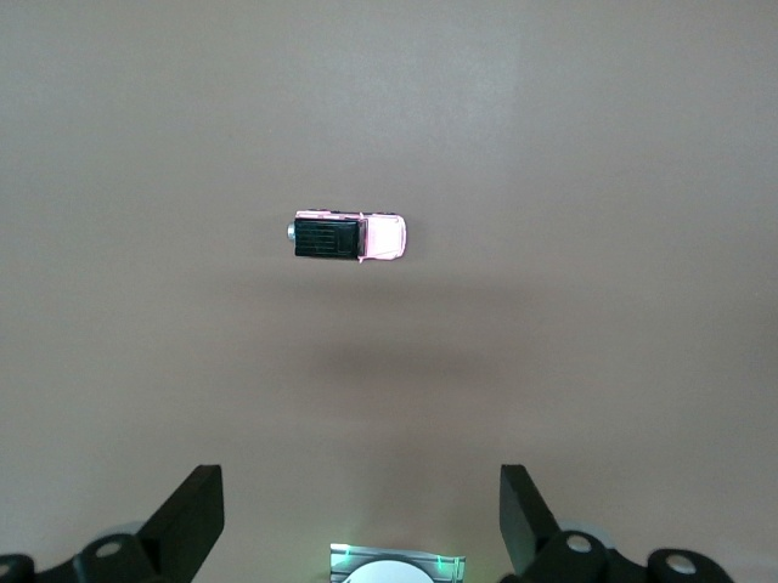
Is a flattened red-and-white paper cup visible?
no
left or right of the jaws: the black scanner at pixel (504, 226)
I can't answer that: there isn't a black scanner in the photo.
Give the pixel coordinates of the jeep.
(349, 237)
